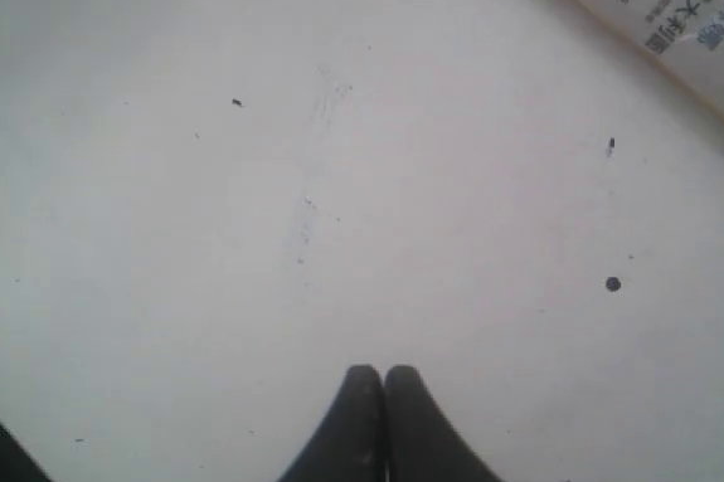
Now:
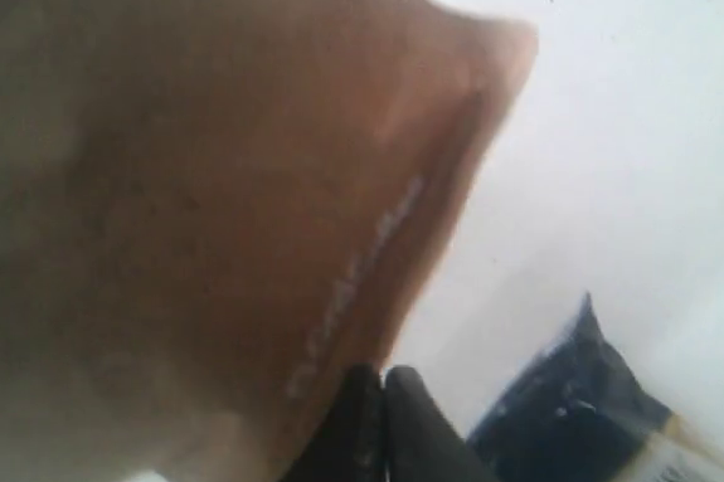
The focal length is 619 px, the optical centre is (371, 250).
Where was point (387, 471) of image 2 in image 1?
on the gripper
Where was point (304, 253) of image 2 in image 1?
out of view
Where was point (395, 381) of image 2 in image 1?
on the gripper
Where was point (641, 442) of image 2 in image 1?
out of view
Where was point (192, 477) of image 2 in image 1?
out of view
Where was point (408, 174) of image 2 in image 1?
out of view
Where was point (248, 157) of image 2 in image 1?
out of view
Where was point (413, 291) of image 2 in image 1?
out of view
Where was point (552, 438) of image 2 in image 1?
out of view
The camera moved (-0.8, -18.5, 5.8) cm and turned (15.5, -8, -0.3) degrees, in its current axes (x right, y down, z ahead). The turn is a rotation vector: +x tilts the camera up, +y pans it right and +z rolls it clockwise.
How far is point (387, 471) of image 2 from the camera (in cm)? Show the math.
Same point in image 1: it moves with the camera, so can't triangulate
Estimated depth ≈ 10.1 cm
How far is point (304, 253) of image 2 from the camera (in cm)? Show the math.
Same point in image 1: out of view, so can't triangulate
Estimated depth ≈ 20.3 cm
